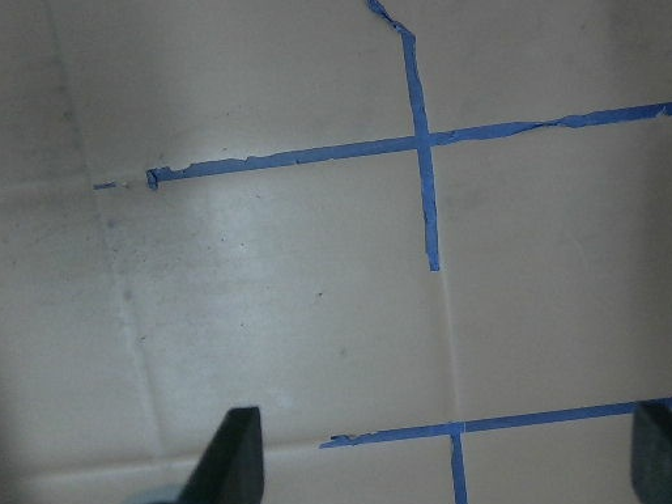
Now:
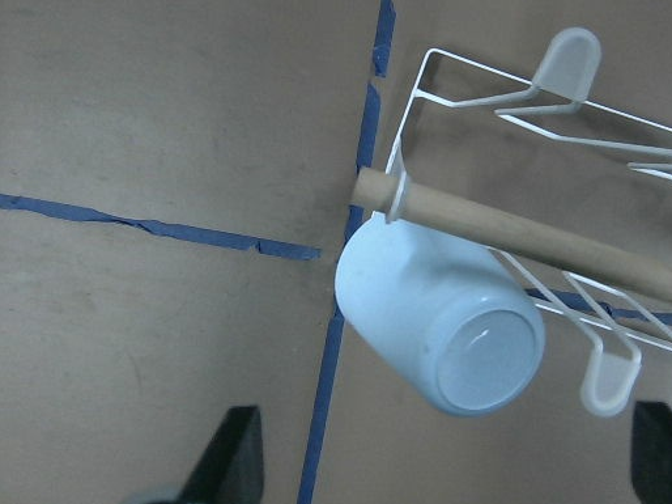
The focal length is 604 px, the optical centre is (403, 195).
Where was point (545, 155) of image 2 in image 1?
out of view
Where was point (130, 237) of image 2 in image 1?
[555, 136]
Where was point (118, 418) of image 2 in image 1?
[572, 296]
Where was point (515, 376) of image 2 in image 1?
out of view
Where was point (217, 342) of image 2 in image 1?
[645, 204]
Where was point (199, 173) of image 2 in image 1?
[604, 61]
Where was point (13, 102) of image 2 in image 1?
[434, 49]
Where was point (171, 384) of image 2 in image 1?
[612, 253]
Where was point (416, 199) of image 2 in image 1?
out of view
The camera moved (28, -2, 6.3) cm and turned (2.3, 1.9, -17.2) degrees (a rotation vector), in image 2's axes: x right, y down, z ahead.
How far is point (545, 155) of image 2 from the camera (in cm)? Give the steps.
Same point in image 1: out of view, so can't triangulate
Depth by eye ≈ 37.6 cm
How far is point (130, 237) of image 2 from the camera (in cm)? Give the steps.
Same point in image 1: (555, 136)
Lens distortion: small
Corrected for the turn = (555, 136) rotated by (-2.3, -1.9, 17.2) degrees = (541, 205)
Parallax in x = 541 - 130 = 411 px
Pixels from centre = 541 - 403 = 138 px
Depth = (focal length · move right - pixels from centre · move ahead) / parallax = (604 · 28 - 138 · 6.3) / 411 = (16912 - 869.4) / 411 = 16042.6 / 411 = 39.0 cm
